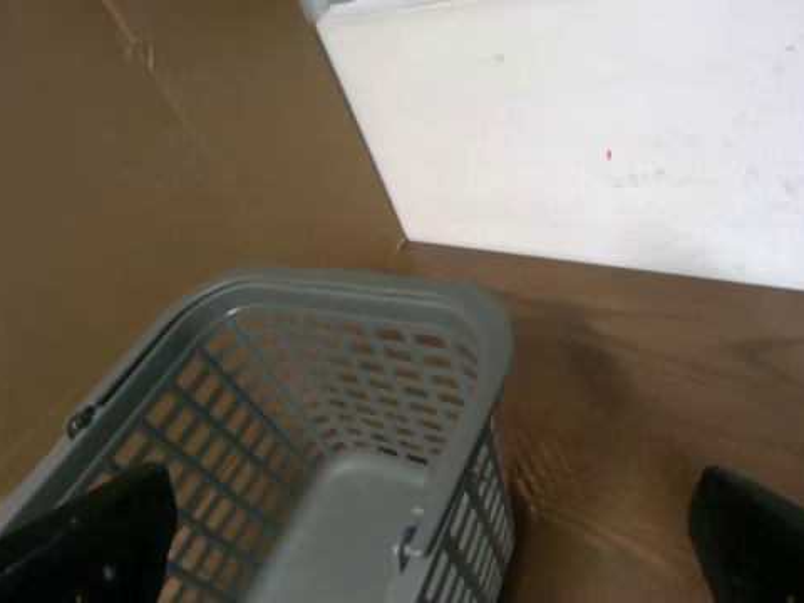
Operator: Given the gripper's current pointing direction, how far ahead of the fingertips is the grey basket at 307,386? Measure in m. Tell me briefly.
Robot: 0.361 metres forward.
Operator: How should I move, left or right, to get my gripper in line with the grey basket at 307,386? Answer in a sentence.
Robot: I'm going with left.
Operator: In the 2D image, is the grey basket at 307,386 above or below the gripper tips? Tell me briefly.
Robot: The grey basket at 307,386 appears above the gripper tips in the 2D image.
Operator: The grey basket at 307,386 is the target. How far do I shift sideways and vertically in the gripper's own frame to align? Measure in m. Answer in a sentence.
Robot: Move 0.115 metres left and 0.229 metres down.
